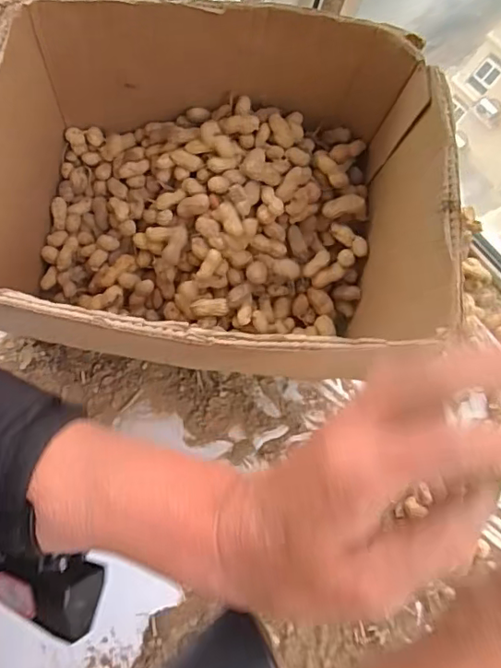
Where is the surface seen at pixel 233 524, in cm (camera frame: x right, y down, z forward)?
(-0.9, 7.5, 26.0)

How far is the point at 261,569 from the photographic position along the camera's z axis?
0.253 metres

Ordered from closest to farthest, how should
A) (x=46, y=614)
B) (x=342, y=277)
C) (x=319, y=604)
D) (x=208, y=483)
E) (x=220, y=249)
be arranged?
1. (x=319, y=604)
2. (x=208, y=483)
3. (x=46, y=614)
4. (x=220, y=249)
5. (x=342, y=277)

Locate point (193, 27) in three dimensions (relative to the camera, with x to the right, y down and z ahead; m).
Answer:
(-0.044, -0.237, 0.364)

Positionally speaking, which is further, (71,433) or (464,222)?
(464,222)

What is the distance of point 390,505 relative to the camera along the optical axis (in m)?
0.222

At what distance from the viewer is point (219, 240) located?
46.1cm

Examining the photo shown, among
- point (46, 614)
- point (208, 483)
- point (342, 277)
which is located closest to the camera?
point (208, 483)

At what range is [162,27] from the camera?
0.363 meters

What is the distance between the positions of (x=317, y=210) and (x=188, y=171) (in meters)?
0.126

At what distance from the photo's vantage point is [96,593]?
0.325 m

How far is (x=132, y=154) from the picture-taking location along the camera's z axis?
1.632 ft

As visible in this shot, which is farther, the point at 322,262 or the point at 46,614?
the point at 322,262

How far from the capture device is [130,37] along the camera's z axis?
37.4cm

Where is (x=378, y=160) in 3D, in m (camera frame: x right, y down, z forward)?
(0.113, -0.159, 0.462)

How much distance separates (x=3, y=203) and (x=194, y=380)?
262mm

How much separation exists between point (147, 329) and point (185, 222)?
198 mm

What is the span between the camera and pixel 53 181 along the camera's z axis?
1.659ft

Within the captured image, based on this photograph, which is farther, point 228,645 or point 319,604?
point 228,645

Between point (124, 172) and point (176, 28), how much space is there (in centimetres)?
17.1

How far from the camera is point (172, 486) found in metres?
0.276

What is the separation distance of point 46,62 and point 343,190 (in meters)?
0.289

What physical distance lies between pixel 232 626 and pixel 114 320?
159 millimetres
